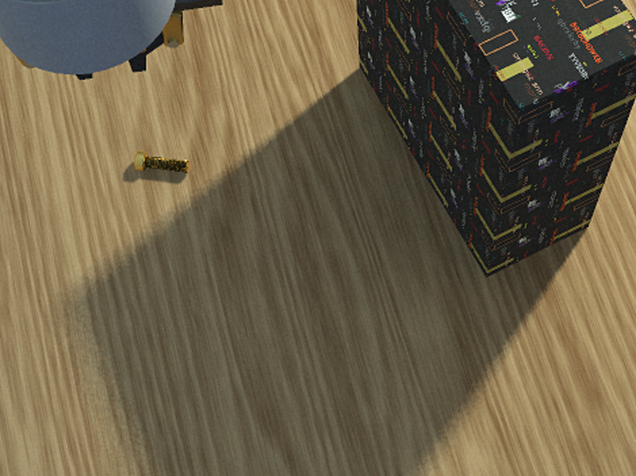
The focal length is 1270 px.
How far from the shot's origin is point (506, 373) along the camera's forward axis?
0.731 meters

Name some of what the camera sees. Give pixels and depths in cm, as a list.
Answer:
- box (489, 34): 57.2 cm
- bolt (159, 162): 78.2 cm

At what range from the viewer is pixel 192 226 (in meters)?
0.775

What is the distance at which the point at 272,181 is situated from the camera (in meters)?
0.784

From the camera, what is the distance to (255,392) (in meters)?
0.734

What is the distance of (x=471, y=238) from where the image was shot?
74.2 cm

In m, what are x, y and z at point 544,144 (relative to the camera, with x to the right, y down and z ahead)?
(0.108, -0.045, 0.607)

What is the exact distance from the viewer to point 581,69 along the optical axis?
0.563 metres

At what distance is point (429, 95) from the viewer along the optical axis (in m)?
0.683

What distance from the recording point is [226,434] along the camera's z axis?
726 millimetres

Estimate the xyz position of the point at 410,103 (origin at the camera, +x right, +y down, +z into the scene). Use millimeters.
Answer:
(53, -77, 730)
